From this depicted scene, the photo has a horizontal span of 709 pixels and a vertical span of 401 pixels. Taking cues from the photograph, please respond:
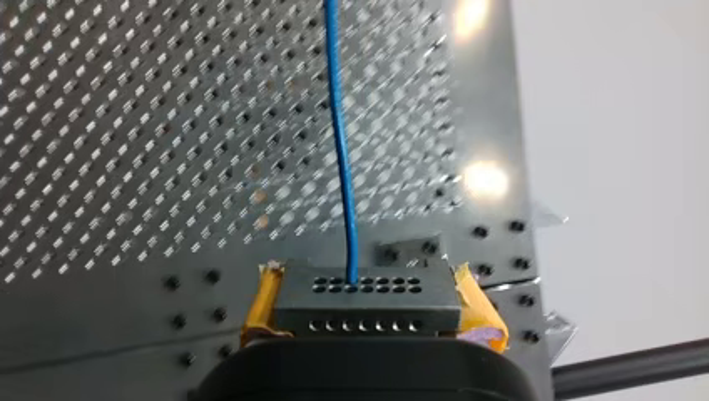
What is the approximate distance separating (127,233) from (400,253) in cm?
20.8

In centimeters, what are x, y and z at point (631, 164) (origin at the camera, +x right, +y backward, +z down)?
(22.7, -41.9, -4.2)

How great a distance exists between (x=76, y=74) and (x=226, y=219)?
5.94 inches

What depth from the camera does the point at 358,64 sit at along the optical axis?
380mm

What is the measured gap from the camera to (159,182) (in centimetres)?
38.0

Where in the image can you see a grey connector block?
(368, 309)

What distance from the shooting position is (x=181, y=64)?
0.37 metres

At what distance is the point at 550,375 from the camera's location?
0.41 meters

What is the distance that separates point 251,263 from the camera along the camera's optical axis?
0.39 m

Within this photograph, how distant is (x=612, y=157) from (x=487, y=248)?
132 mm

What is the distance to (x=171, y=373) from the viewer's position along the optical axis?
393 millimetres

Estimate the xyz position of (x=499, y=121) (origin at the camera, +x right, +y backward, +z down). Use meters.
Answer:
(0.110, -0.391, -0.072)

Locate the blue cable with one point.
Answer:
(338,126)

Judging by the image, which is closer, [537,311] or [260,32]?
[260,32]

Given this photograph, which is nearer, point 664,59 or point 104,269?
point 104,269

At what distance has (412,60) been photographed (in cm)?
38.2

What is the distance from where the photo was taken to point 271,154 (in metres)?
0.38

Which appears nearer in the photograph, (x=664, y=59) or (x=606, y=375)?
(x=664, y=59)

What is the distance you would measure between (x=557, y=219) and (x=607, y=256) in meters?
0.06
